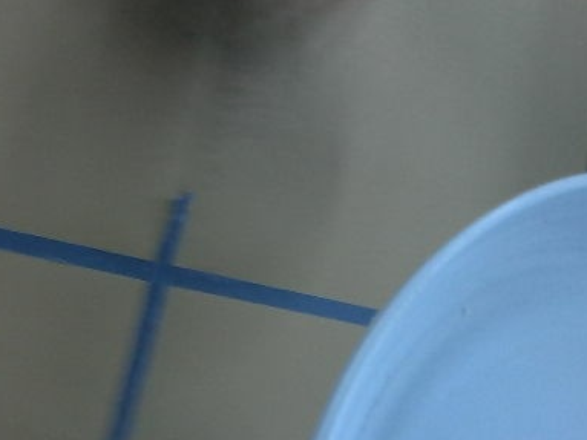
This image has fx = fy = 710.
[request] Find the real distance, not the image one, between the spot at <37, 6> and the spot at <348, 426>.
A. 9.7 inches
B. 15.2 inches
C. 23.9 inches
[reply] A
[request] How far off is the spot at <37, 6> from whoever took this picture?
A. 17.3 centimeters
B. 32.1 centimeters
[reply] B
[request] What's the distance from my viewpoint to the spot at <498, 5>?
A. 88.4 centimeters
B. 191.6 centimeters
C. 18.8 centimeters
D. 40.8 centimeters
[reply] D
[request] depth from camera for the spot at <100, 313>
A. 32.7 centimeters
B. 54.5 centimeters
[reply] A
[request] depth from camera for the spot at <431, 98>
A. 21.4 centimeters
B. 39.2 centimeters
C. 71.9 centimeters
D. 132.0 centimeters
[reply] B
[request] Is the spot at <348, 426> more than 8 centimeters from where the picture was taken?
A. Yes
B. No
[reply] A
